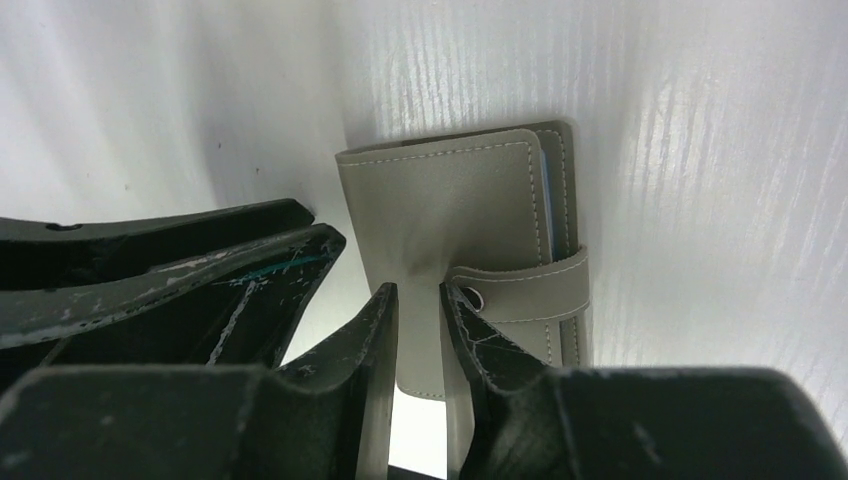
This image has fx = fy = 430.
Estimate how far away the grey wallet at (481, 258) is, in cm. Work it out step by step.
Actual size ≈ 7.8 cm
Edges: (367, 278), (578, 243)
Apparent size = √((578 − 367)² + (278 − 243)²) = 214 px
Depth = focal length × actual size ÷ apparent size = 430 × 7.8 ÷ 214 = 15.7 cm
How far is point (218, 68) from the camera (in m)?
0.171
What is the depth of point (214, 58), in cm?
17.0
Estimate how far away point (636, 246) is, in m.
0.144
